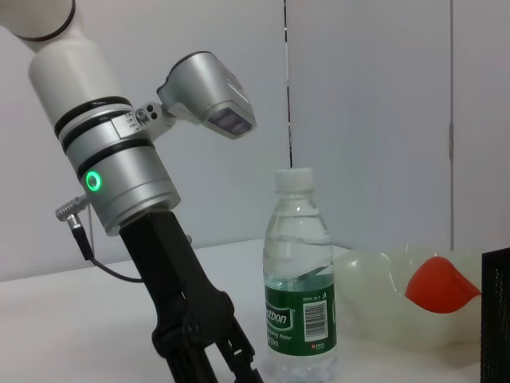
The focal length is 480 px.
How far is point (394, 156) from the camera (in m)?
0.752
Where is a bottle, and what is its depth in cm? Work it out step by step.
Pixel: (299, 271)
Opposite edges: (264, 277), (334, 274)
Span in the image = sqrt((334 - 264)^2 + (277 - 274)^2) = 70 px
Physical span ≈ 5.8 cm
Depth = focal length * physical span / span in the image = 480 * 5.8 / 70 = 39.8 cm
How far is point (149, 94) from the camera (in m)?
0.871
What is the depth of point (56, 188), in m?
0.826
